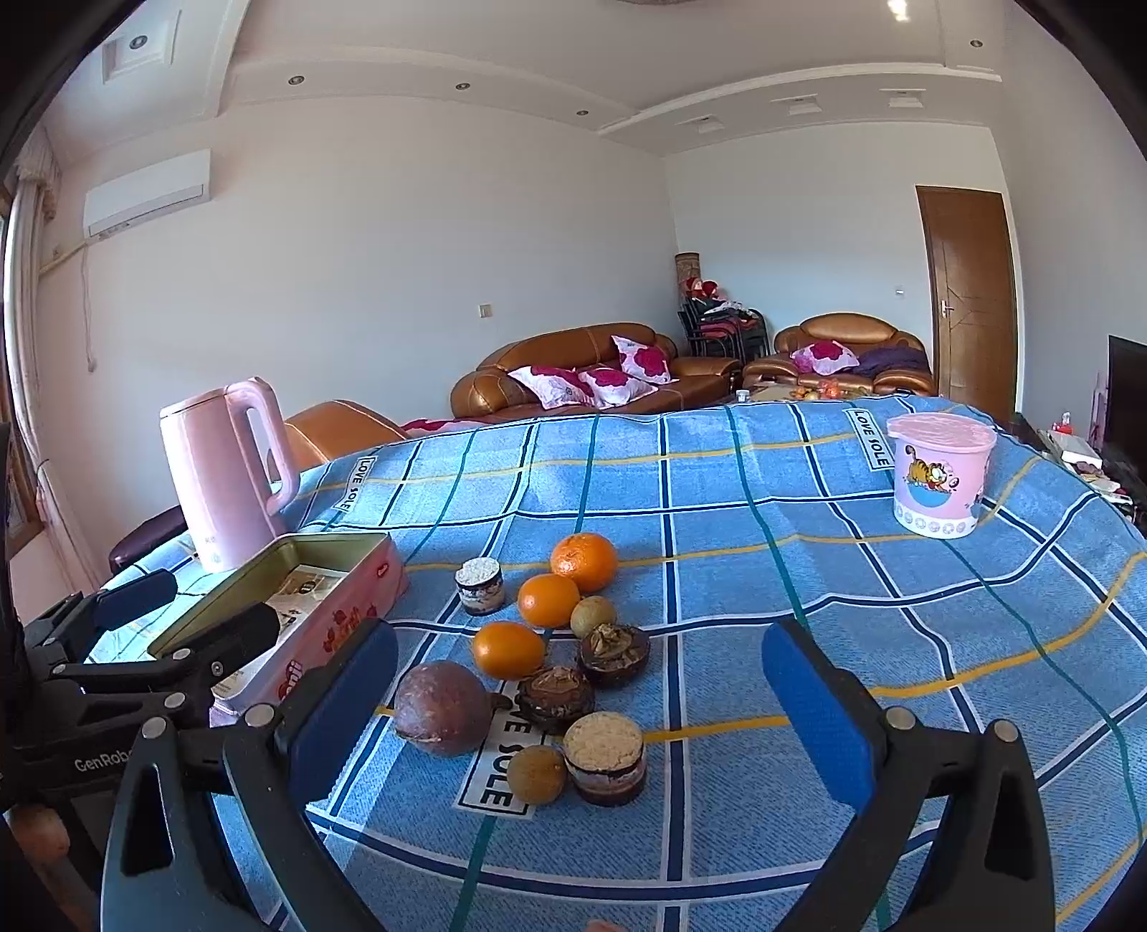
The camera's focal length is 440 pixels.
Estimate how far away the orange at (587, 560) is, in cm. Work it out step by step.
Actual size ≈ 4.4 cm
Opposite edges: (559, 541), (612, 578)
Size in the image = √((612 − 559)² + (578 − 541)²) = 65 px
Distance from the camera = focal length × actual size / size in the image = 440 × 4.4 / 65 = 29.8 cm
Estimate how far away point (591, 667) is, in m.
0.21
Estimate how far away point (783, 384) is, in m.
2.85
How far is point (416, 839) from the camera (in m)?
0.14
